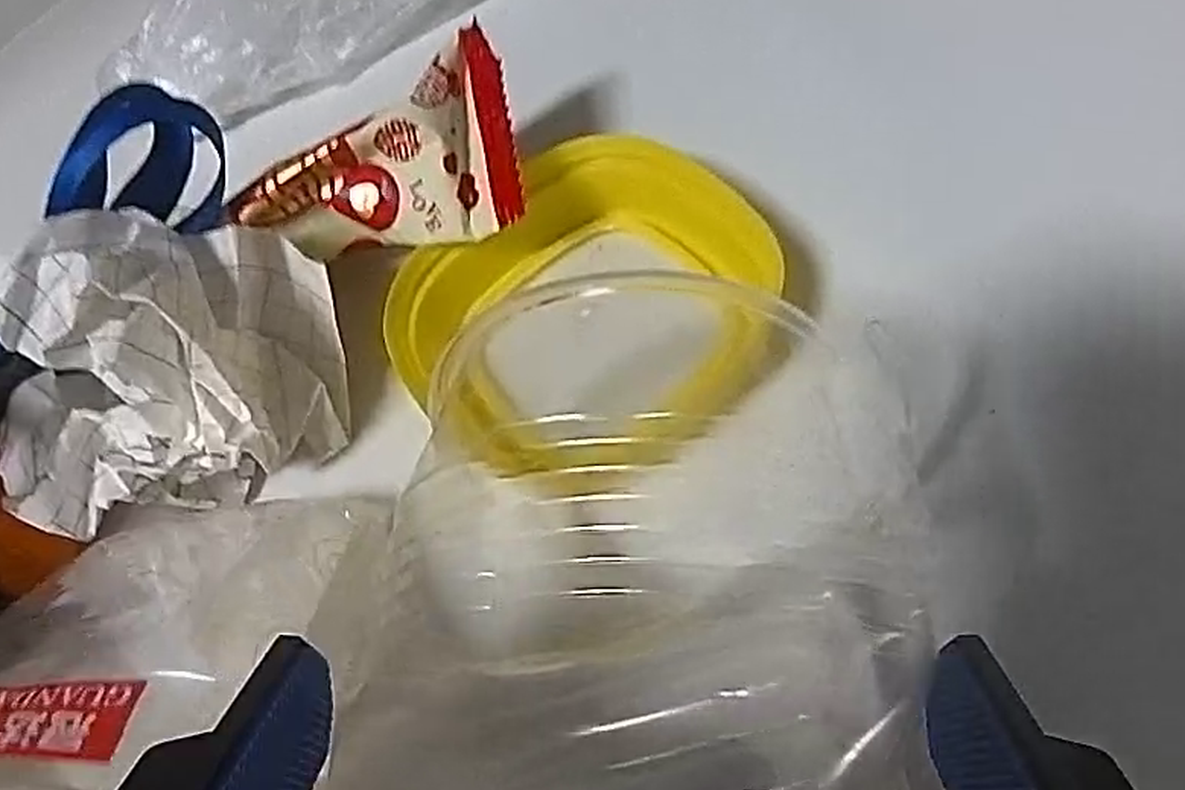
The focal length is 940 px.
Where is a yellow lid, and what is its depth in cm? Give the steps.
Pixel: (603, 200)
Opposite edges: (384, 307), (742, 197)
Apparent span = √((742 - 384)² + (307 - 197)²) = 375 px
True span ≈ 7.8 cm
Depth = focal length × true span / apparent span = 940 × 7.8 / 375 = 19.6 cm
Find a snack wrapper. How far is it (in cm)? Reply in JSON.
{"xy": [425, 172], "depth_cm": 18.1}
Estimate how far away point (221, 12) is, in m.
0.237
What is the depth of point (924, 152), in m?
0.193
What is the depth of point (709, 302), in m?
0.182
